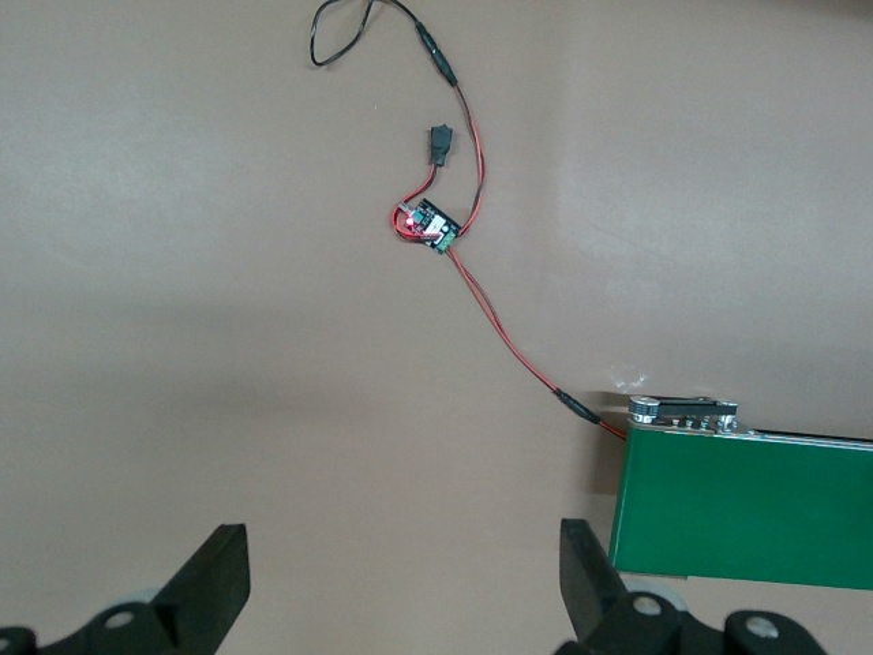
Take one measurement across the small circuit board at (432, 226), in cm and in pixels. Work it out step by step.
Actual size ~ 5.2 cm
Opposite edges: (412, 209), (451, 242)
Size in pixels = sqrt((451 - 412)**2 + (242 - 209)**2) = 51 px
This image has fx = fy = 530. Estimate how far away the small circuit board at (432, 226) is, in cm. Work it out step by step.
Distance from the camera = focal length * actual size / size in pixels = 530 * 5.2 / 51 = 54.0 cm
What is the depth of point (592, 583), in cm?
11.7
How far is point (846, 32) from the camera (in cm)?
52.7
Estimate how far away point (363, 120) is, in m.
0.528
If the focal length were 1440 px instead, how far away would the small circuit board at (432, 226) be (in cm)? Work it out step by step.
Distance from the camera = focal length * actual size / size in pixels = 1440 * 5.2 / 51 = 146.8 cm
